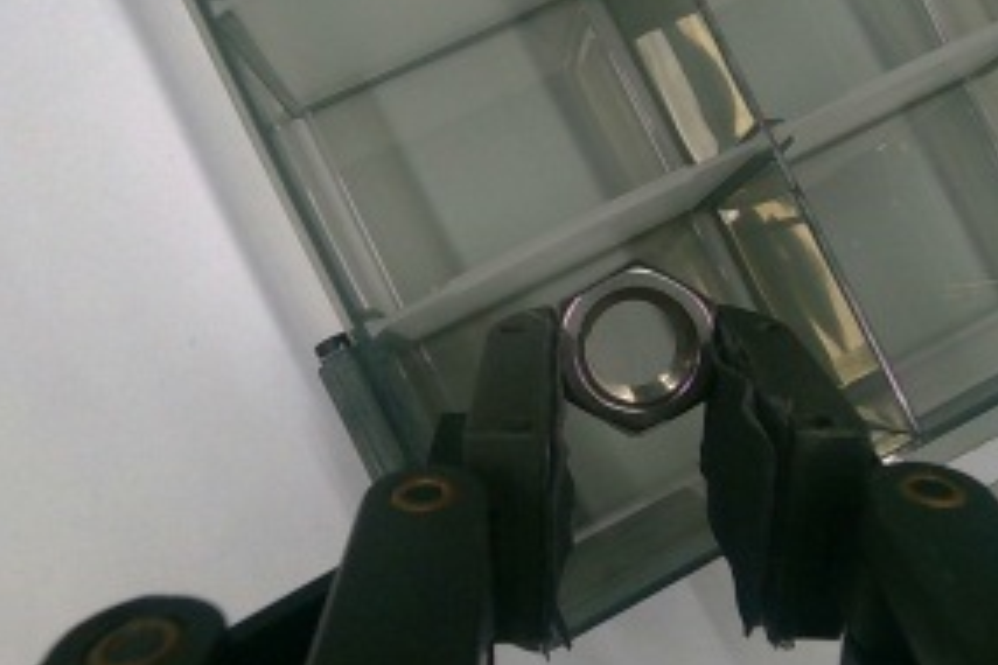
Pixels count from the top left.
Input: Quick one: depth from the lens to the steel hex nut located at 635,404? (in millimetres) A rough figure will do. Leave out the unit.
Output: 97
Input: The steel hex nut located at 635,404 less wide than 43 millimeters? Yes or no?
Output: Yes.
